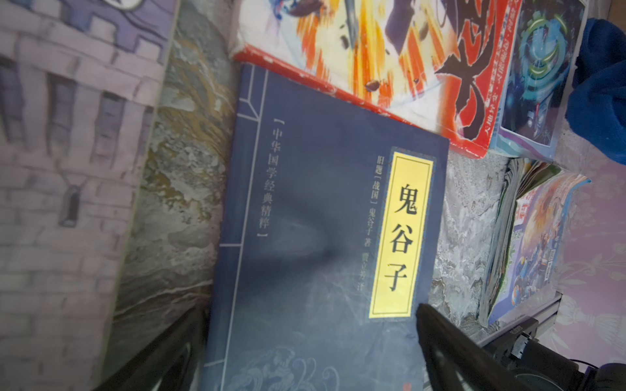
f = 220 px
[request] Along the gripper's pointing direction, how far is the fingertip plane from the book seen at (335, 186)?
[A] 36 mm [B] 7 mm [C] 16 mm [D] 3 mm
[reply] [A]
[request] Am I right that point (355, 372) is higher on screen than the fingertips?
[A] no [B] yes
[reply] [A]
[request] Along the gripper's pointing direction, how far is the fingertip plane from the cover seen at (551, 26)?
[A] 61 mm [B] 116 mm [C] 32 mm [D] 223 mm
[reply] [D]
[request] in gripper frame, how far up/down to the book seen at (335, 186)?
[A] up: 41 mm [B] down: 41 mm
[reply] [A]
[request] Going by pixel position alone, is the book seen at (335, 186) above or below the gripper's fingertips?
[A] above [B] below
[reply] [A]
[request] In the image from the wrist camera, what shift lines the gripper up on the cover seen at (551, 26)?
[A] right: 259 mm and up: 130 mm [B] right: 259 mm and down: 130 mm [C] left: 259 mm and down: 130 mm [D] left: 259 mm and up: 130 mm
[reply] [A]
